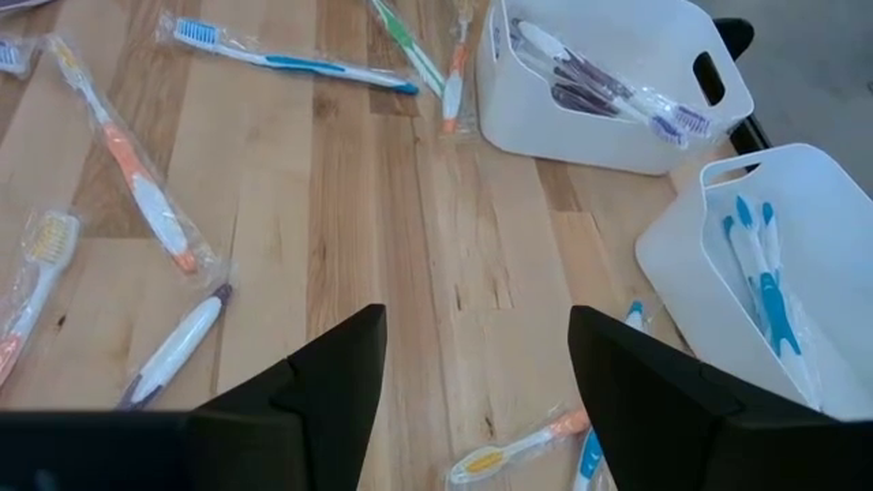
Relative to the gripper, the white bin at (823,205) is on the right.
Along the tool axis, the white bin at (823,205) sits beyond the tool tip by 8.5 in.
